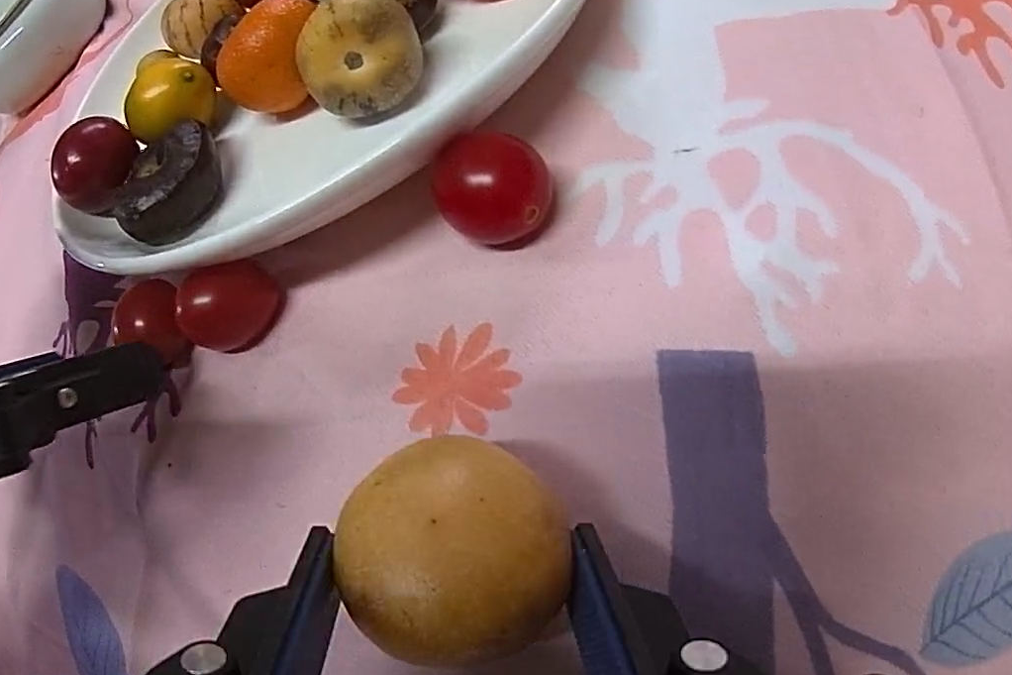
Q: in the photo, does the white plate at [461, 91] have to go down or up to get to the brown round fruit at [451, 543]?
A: Down
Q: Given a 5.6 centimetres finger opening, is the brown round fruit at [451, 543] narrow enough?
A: Yes
